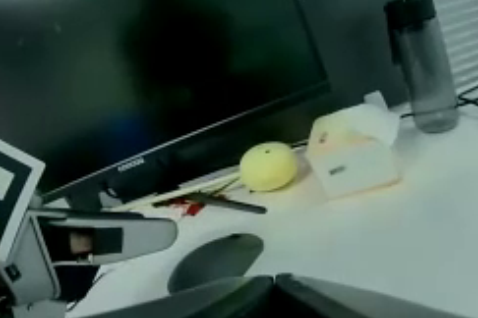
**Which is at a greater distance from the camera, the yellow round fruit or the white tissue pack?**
the yellow round fruit

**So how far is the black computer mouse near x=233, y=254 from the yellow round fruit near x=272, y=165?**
138 mm

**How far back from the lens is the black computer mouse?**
303 mm

